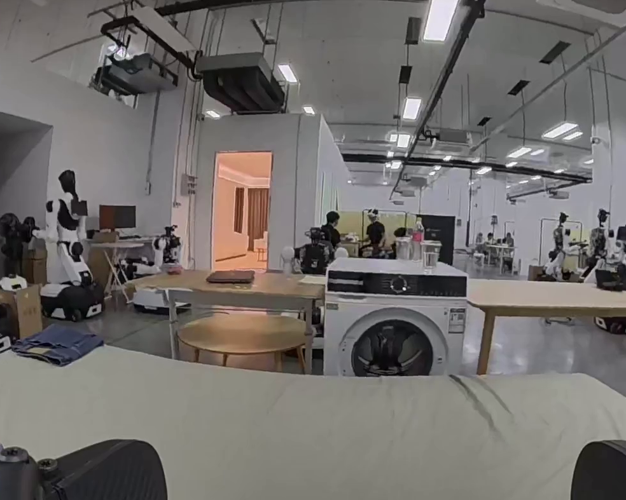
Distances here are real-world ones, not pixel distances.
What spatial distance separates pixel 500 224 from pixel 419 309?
693.0 centimetres

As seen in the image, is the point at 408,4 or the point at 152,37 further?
the point at 408,4

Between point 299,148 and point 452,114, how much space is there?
4.651 meters

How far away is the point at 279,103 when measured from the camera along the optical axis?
6295 mm

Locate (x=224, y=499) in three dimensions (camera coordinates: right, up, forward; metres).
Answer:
(-0.158, -0.395, 0.485)

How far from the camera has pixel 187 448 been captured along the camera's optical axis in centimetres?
62.3

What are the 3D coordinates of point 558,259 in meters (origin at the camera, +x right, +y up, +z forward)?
(4.311, -0.132, 5.400)

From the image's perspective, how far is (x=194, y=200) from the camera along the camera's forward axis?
6601 millimetres

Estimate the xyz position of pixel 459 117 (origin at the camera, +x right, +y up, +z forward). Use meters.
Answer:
(3.704, 3.532, 8.519)

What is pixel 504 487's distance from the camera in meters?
0.473

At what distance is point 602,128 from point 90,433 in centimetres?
759.5

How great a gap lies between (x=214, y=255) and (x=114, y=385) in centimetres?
611.5

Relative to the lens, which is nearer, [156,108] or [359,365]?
[359,365]

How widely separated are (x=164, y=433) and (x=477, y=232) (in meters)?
7.888

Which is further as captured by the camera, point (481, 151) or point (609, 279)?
point (481, 151)

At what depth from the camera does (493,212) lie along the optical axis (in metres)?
7.218

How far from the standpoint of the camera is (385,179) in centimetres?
793.5

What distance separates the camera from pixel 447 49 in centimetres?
686.4

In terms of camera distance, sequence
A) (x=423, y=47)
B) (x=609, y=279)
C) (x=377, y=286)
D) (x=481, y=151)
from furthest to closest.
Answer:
(x=481, y=151)
(x=423, y=47)
(x=609, y=279)
(x=377, y=286)

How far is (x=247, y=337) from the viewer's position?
1.846m

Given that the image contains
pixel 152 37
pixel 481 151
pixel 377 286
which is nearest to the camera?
pixel 377 286

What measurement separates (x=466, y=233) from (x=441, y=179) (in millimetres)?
1345

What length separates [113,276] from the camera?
443.3 centimetres
